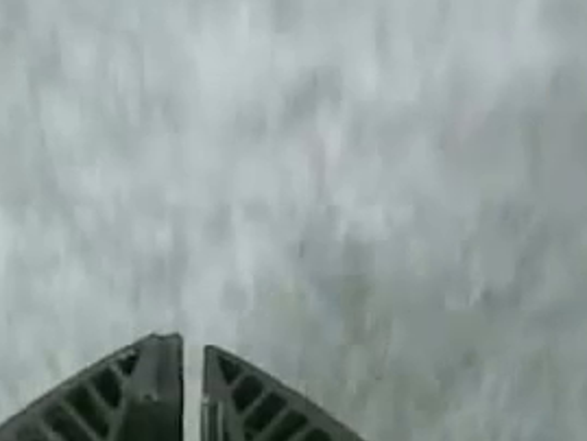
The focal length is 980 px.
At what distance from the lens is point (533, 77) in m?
0.201

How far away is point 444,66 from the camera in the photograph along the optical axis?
20.1cm

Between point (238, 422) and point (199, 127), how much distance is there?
0.294 feet

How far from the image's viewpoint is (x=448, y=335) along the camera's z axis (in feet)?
0.610

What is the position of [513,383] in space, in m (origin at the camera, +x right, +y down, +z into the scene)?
(0.041, 0.030, 0.184)

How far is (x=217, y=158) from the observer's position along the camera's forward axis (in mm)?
192

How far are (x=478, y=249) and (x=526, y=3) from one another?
0.054m

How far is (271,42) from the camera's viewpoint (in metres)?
0.199

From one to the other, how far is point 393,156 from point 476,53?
2.9 centimetres

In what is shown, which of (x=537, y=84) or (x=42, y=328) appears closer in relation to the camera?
(x=42, y=328)

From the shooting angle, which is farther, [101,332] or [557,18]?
[557,18]

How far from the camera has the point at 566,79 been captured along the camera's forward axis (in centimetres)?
20.2

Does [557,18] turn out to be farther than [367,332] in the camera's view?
Yes

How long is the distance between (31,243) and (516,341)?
9.3cm

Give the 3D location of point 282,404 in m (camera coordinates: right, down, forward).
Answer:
(-0.001, 0.023, 0.120)

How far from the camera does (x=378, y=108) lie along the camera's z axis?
0.197m

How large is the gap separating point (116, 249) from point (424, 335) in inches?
2.37

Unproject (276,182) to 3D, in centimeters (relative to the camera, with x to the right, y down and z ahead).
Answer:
(-0.3, -0.7, 19.2)

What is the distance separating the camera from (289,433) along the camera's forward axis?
0.384 ft

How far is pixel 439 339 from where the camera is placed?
0.609 ft

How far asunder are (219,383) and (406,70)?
0.321ft
